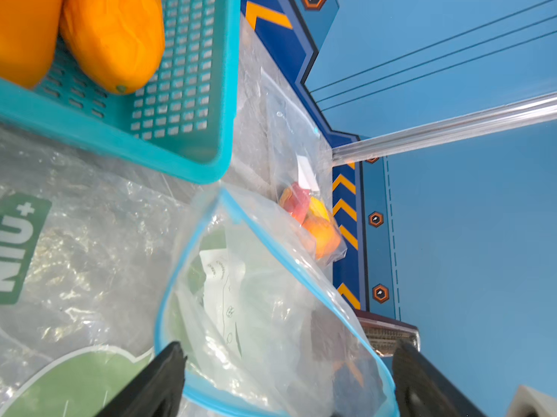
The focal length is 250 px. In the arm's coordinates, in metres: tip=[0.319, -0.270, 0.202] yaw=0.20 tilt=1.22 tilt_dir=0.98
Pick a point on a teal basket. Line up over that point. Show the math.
Teal basket: pixel (166, 128)
Spot straight below the gripper: (54, 320)
Gap right in the image ≈ 0.028 m
Gap up in the image ≈ 0.142 m
Image right, in the arm's axes = (cos(yaw), sin(yaw)) = (cos(0.20), sin(0.20)) = (0.980, 0.199)
Image up, in the arm's axes = (-sin(yaw), cos(yaw)) = (-0.199, 0.980)
Move = gap right * image right + gap up * image up = 0.028 * (0.980, 0.199) + 0.142 * (-0.199, 0.980) = (-0.001, 0.145) m
Target = tip + move = (0.319, -0.270) + (-0.001, 0.145) = (0.318, -0.125) m
Length of the move = sqrt((-0.001)^2 + 0.145^2) = 0.145 m
Lined up before moving (within 0.02 m)? 0.145 >= 0.02, so no
